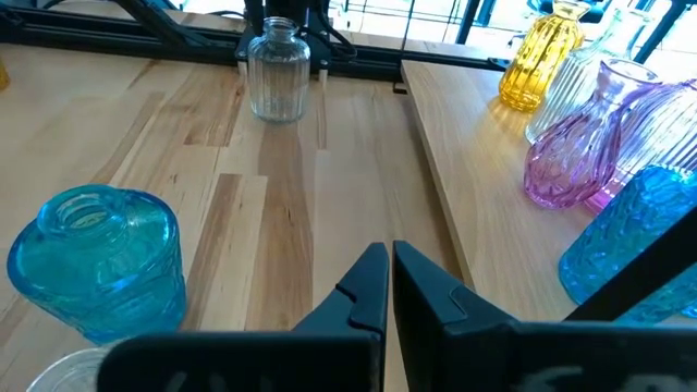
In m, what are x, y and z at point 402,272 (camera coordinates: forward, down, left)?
(0.083, 0.018, -0.011)

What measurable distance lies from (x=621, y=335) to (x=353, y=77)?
0.509 meters

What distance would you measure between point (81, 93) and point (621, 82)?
512 millimetres

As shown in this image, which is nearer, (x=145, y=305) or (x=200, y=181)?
(x=145, y=305)

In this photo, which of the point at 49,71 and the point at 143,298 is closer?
the point at 143,298

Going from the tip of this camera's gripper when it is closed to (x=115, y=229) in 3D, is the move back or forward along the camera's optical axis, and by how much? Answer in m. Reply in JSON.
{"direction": "forward", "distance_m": 0.061}

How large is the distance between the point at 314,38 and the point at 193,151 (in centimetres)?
25.8

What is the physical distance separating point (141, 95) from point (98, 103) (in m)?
0.043

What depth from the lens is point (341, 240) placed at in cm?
29.5

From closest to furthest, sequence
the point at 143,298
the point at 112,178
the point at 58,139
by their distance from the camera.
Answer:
1. the point at 143,298
2. the point at 112,178
3. the point at 58,139

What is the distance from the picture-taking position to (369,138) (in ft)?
1.330

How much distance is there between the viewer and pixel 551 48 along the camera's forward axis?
368 mm

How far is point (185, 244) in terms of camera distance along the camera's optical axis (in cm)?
26.9

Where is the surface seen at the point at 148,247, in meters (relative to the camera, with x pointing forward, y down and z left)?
(0.175, 0.025, 0.103)

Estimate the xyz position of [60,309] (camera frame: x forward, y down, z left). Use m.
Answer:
(0.156, 0.050, 0.131)

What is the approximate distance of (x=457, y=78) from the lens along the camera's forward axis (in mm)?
450

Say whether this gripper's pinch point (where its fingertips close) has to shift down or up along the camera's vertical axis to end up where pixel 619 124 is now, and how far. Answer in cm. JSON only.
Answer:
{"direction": "up", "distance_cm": 6.9}

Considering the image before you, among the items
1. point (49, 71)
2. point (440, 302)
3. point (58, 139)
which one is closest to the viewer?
point (440, 302)

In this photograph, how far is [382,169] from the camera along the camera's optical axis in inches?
14.54

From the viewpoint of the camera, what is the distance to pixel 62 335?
0.693ft

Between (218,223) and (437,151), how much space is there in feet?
0.663

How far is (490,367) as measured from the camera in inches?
1.65

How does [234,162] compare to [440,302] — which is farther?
[234,162]

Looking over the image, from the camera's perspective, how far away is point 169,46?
0.464 m

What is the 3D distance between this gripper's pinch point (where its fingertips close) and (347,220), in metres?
0.204

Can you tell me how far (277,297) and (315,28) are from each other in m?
0.386

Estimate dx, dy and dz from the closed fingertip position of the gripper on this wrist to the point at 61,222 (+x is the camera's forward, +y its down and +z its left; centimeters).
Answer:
(5.0, -0.7, 14.4)
